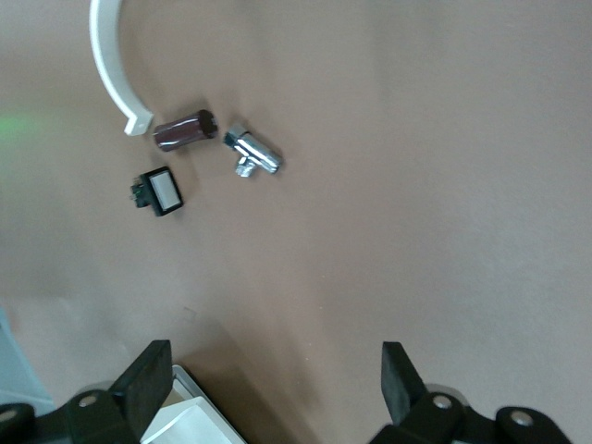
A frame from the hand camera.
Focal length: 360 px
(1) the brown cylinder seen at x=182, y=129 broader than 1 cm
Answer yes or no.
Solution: Yes
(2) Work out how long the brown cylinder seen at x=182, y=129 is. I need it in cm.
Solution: Approx. 6.6 cm
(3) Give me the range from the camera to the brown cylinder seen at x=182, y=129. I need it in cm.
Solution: Approx. 34.9 cm
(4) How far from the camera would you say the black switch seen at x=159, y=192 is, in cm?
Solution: Approx. 39.6 cm
